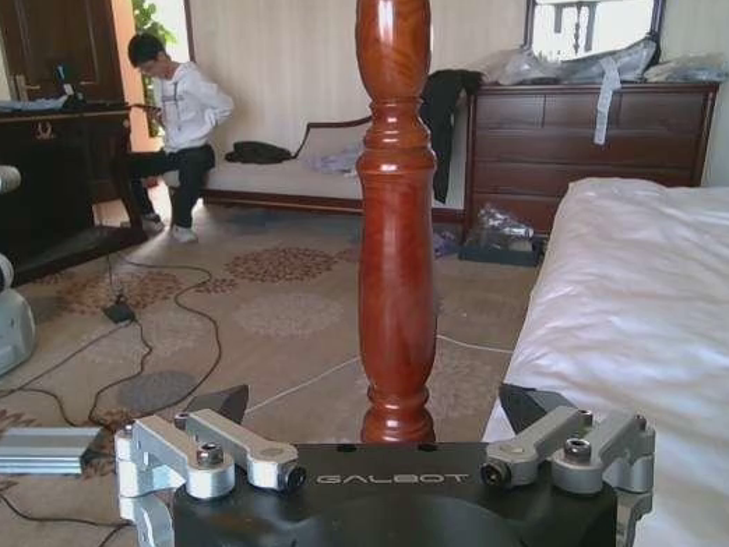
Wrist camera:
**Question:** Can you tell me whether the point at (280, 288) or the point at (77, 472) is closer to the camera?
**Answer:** The point at (77, 472).

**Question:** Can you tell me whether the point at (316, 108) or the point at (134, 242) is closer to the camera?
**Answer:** The point at (134, 242).

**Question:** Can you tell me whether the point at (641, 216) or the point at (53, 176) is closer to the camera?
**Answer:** The point at (641, 216).

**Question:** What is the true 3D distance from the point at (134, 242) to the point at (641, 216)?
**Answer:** 9.5ft.

